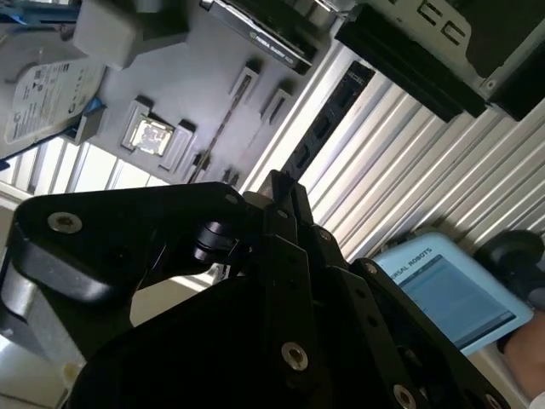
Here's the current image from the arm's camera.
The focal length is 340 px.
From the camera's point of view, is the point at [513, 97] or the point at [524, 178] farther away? point at [524, 178]
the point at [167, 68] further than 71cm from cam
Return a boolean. false
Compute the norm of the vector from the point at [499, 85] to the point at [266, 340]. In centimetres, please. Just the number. 17.9
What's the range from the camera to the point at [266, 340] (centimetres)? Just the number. 6.2
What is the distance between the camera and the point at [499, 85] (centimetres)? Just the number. 16.9
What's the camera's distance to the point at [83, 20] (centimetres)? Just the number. 17.7
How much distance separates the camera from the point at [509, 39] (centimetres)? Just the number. 17.5
